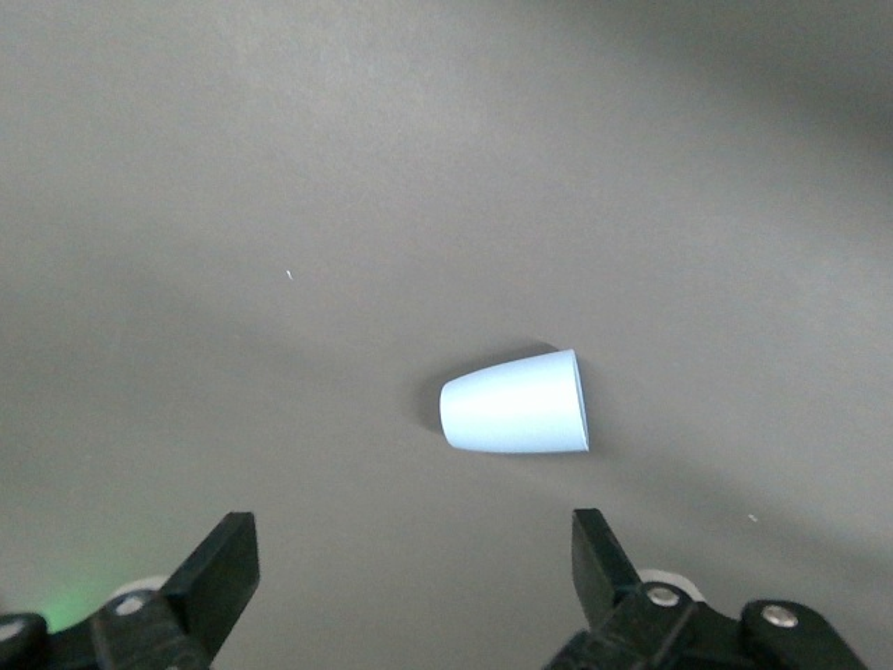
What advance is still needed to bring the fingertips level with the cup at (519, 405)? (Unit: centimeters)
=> The forward distance from the fingertips along the approach axis to the cup at (519, 405) is 22.9 cm.
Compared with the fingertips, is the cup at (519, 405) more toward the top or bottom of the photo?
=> The cup at (519, 405) is nearer the top of the photo than the fingertips.
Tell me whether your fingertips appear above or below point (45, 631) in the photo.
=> The fingertips appear above point (45, 631) in the photo.
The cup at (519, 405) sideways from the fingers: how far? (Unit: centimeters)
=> For the fingers to line up with the cup at (519, 405), the hand should shift 6.0 cm to the right.
